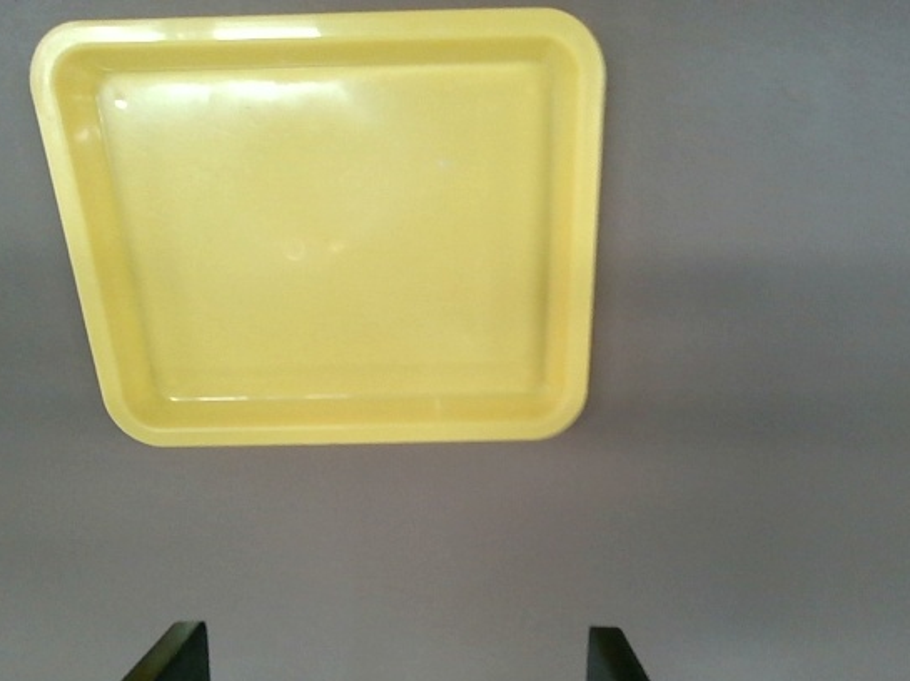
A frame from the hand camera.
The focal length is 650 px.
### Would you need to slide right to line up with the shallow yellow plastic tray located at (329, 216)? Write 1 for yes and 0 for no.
0

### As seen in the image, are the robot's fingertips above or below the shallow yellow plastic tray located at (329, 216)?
below

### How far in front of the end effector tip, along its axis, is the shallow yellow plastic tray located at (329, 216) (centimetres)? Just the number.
28.2

